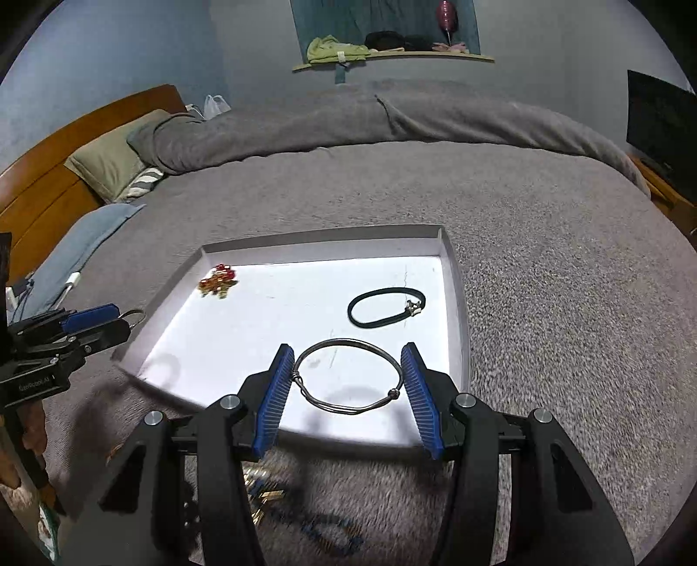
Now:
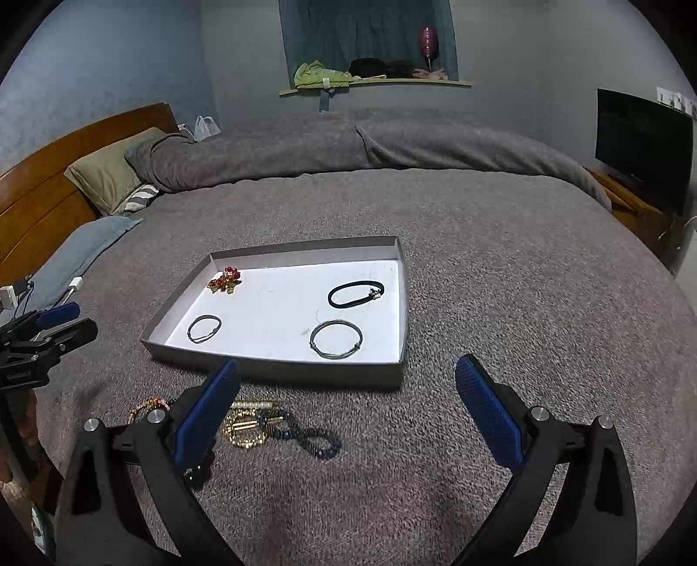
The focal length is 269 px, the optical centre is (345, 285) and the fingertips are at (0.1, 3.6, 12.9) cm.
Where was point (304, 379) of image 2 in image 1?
[314, 444]
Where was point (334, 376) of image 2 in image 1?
[356, 450]
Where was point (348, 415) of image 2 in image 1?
[374, 500]
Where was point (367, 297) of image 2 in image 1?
[402, 313]
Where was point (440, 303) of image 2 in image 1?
[500, 323]
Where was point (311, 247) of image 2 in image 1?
[327, 238]
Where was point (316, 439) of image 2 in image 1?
[328, 529]
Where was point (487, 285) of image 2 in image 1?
[555, 297]
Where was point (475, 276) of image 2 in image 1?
[540, 282]
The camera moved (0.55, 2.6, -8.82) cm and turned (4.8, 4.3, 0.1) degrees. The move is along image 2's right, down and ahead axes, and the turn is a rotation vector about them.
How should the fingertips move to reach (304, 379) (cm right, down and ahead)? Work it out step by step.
Match in image 1: (314, 444)
Lens distortion: too large to triangulate
Depth by eye ≈ 21.2 cm
Right of the camera ≈ -3.4 cm
Down from the camera ≈ 7.8 cm
Offset = (right, down, depth) - fingertips = (-3.4, 7.8, 21.2) - (0.1, 3.6, 12.9) = (-3.5, 4.2, 8.3) cm
Would the fingertips close on that exact spot? no
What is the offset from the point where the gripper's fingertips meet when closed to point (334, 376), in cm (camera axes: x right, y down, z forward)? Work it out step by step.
Match in image 1: (356, 450)
Lens distortion: too large to triangulate
Depth by eye ≈ 20.3 cm
Right of the camera ≈ -0.8 cm
Down from the camera ≈ 7.2 cm
Offset = (right, down, depth) - fingertips = (-0.8, 7.2, 20.3) - (0.1, 3.6, 12.9) = (-0.9, 3.6, 7.4) cm
Would the fingertips close on that exact spot? no
